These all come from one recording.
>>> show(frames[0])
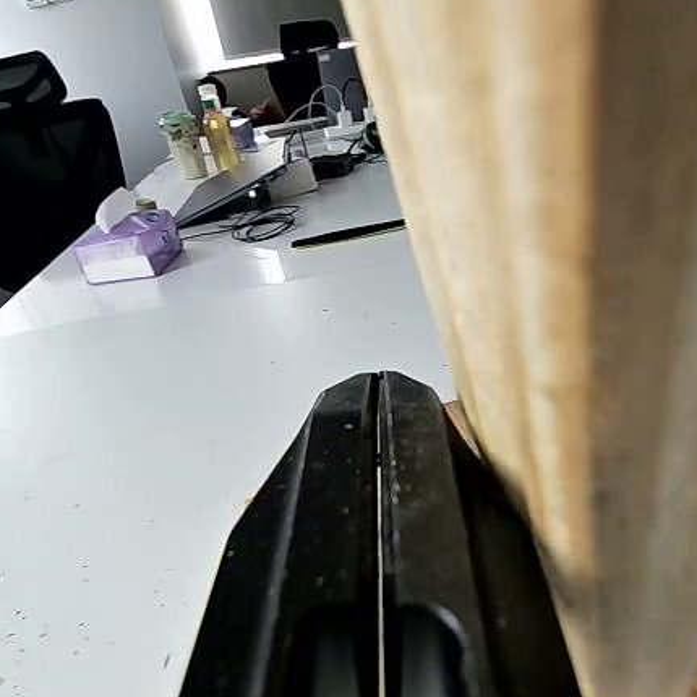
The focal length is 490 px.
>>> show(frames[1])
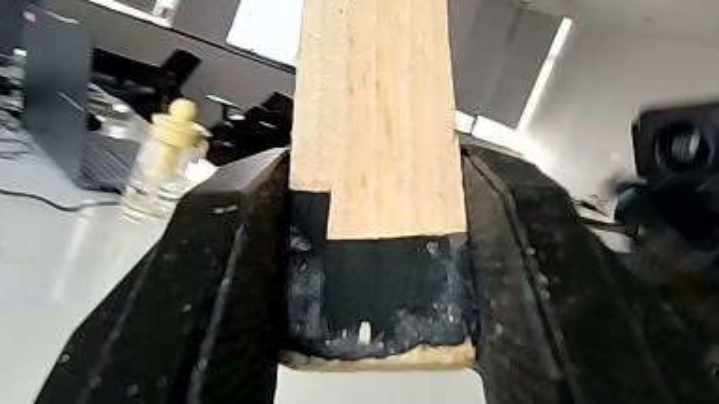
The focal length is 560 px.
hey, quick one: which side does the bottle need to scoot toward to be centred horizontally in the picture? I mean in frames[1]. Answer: right
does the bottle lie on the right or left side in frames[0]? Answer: left
